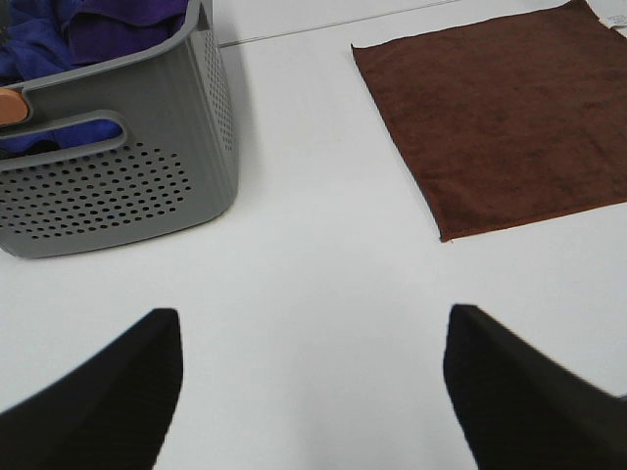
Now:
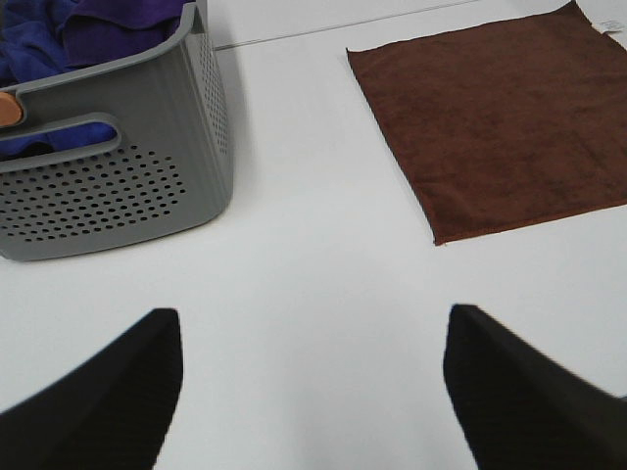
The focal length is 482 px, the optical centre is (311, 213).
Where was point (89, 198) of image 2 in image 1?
[95, 195]
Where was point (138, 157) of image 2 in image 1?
[144, 154]
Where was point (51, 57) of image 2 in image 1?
[57, 54]
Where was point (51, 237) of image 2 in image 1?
[57, 234]
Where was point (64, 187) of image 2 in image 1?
[70, 184]
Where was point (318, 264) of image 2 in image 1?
[324, 261]
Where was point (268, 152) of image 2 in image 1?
[274, 149]
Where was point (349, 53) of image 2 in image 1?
[354, 49]
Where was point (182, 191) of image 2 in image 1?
[188, 188]
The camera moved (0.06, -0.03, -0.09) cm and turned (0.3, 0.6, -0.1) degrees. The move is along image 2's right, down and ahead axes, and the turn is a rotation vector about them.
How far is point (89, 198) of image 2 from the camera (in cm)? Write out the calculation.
Match in image 1: (95, 195)
Lens distortion: small
Corrected for the turn = (95, 195) rotated by (-0.3, -0.6, 0.1) degrees = (89, 197)
Shift in y = 197 − 198 = -1 px, too small to triangulate
Estimated depth ≈ 40.7 cm
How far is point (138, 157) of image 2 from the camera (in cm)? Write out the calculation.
Match in image 1: (144, 154)
Lens distortion: small
Corrected for the turn = (144, 154) rotated by (-0.3, -0.6, 0.1) degrees = (139, 156)
Shift in x = 139 − 138 = 1 px, too small to triangulate
Estimated depth ≈ 38.7 cm
